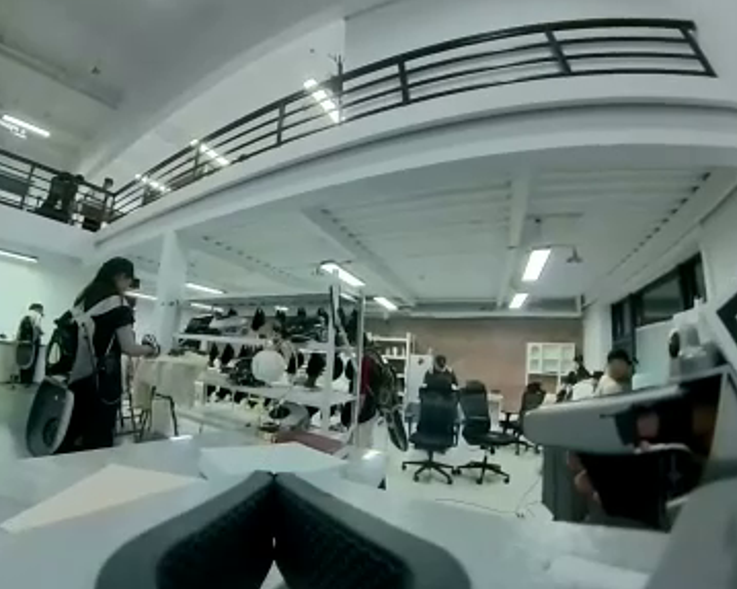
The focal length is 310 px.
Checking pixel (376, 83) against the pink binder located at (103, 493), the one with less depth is the pink binder located at (103, 493).
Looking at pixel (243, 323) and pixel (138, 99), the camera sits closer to pixel (243, 323).
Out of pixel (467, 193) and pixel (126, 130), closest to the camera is pixel (467, 193).
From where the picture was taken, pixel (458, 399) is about 13.4ft away.
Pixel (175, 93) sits 12.8ft from the camera.
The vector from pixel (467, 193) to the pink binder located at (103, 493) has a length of 10.8ft.
